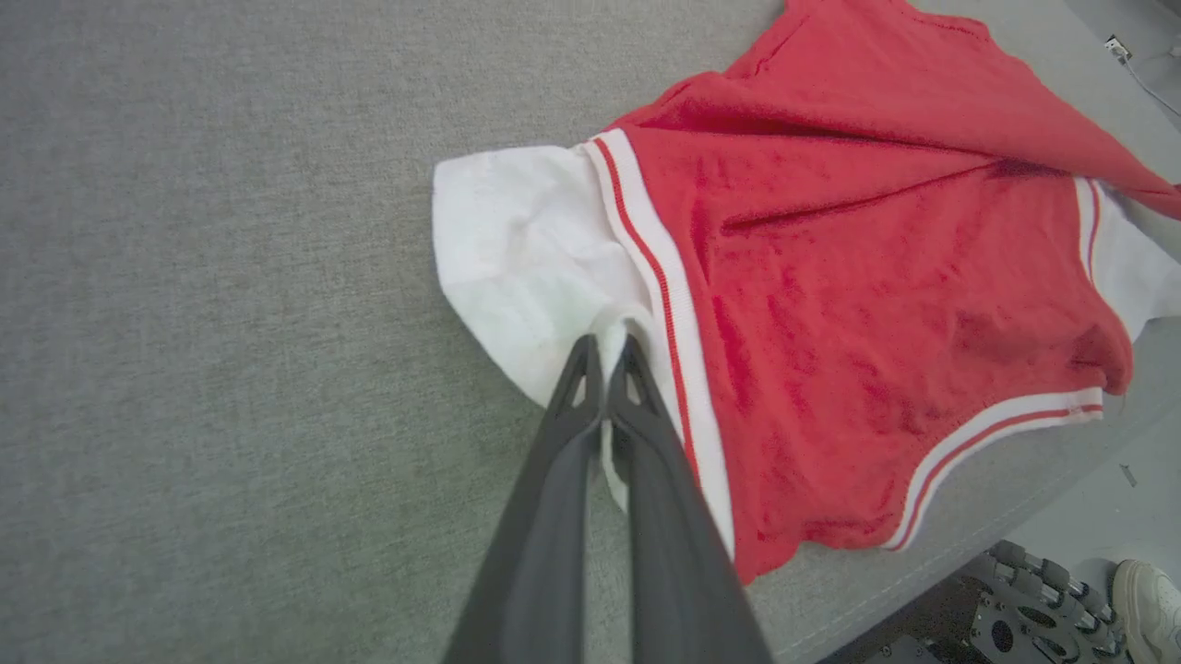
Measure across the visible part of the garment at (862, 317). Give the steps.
True span ≈ 19.4 cm
Opposite edges: (700, 75), (959, 462)
Span in the image = sqrt((959 - 700)^2 + (462 - 75)^2) = 466 px
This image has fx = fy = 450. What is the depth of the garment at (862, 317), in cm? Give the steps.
Distance = focal length * true span / span in the image = 450 * 19.4 / 466 = 18.7 cm
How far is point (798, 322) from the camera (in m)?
0.170
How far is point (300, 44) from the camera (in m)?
0.161
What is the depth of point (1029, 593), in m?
0.366
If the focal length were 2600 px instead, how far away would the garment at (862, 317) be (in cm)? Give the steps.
Distance = focal length * true span / span in the image = 2600 * 19.4 / 466 = 108.2 cm
